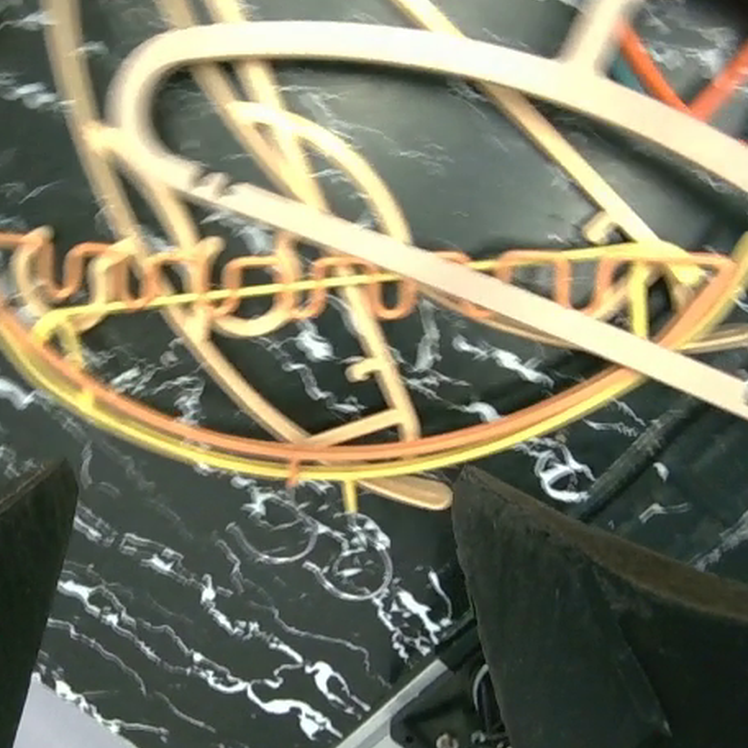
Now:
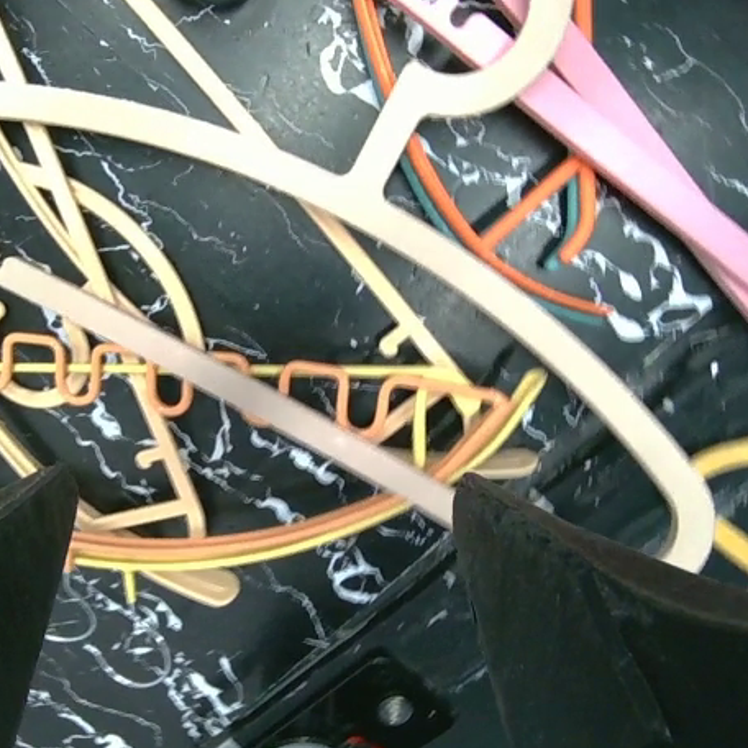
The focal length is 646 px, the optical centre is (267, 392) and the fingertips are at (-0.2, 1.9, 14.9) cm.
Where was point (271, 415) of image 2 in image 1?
[493, 302]
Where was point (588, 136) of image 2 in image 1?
out of view
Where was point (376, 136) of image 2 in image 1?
[581, 20]
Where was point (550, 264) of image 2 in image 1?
out of view
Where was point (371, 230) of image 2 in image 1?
[583, 106]
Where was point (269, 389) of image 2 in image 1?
[489, 279]
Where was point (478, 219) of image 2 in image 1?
[682, 93]
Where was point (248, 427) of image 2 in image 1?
[456, 333]
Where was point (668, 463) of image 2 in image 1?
out of view
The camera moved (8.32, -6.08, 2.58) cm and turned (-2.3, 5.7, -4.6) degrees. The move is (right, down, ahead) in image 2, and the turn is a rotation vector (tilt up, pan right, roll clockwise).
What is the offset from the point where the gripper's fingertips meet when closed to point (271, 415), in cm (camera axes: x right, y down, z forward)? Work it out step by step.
In image 1: (493, 302)
Lens distortion: small
Corrected for the turn = (493, 302) rotated by (2.3, -5.7, 4.6) degrees = (431, 294)
Parallax in x = 431 - 271 = 160 px
Pixels from centre = 431 - 267 = 164 px
Depth = (focal length * move right - pixels from centre * move ahead) / parallax = (646 * 8.32 - 164 * 2.58) / 160 = (5374.72 - 423.12) / 160 = 4951.6 / 160 = 30.9 cm
Right of the camera = (x - centre x) * depth / focal length = (271 - 267) * 30.9 / 646 = 0.2 cm
Down from the camera = (y - centre y) * depth / focal length = (415 - 392) * 30.9 / 646 = 1.1 cm
From the fingertips = (right, down, depth) - fingertips = (0.2, 1.1, 30.9) - (-0.2, 1.9, 14.9) = (0.4, -0.8, 16.0) cm
Between the fingers? no
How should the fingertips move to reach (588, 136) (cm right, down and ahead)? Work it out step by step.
In image 1: out of view, so can't triangulate
Depth ≈ 26.1 cm
Right of the camera ≈ 13.1 cm
Down from the camera ≈ -10.5 cm
From the fingertips = (right, down, depth) - fingertips = (13.1, -10.5, 26.1) - (-0.2, 1.9, 14.9) = (13.3, -12.4, 11.2) cm
Between the fingers? no
